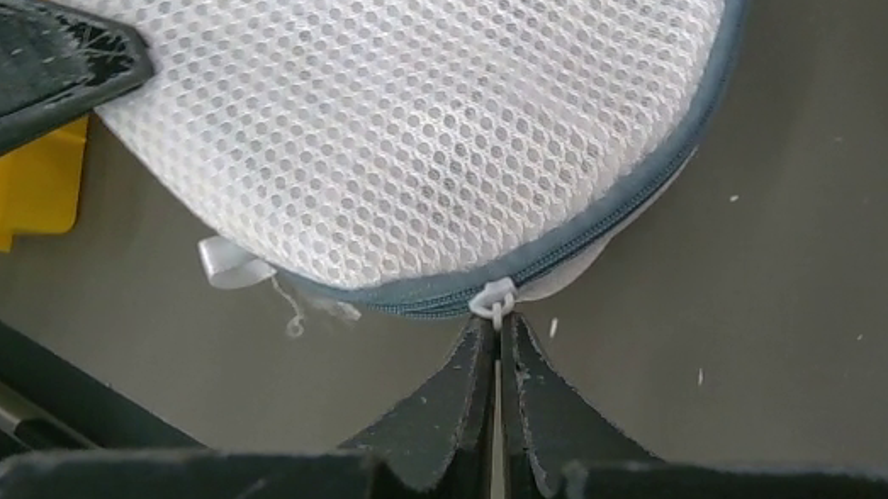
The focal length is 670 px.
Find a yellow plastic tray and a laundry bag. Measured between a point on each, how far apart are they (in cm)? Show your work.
Yellow plastic tray: at (24, 190), depth ≈ 33.1 cm
Laundry bag: at (442, 44), depth ≈ 15.1 cm
Difference across the image ≈ 23.2 cm
Depth difference = 33.1 − 15.1 = 18.0 cm
Straight-line distance = √(difference across the image² + depth difference²) = √(23.2² + 18.0²) = 29.4 cm
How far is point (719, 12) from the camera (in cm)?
14.5
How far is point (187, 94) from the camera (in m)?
0.149
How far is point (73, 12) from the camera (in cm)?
14.2
